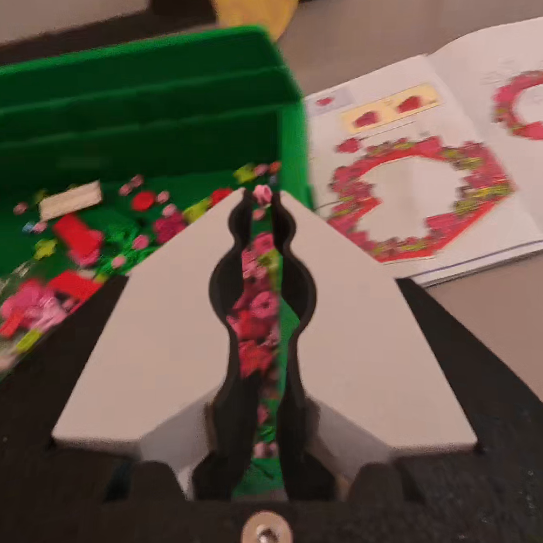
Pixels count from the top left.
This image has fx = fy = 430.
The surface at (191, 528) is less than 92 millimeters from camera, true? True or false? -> True.
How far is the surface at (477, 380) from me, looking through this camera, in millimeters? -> 76 millimeters.
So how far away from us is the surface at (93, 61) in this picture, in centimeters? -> 23.5 centimeters.
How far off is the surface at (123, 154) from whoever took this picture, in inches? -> 11.7 inches.
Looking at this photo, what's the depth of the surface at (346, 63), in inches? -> 13.0 inches.
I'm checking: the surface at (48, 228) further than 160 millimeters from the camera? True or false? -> True.
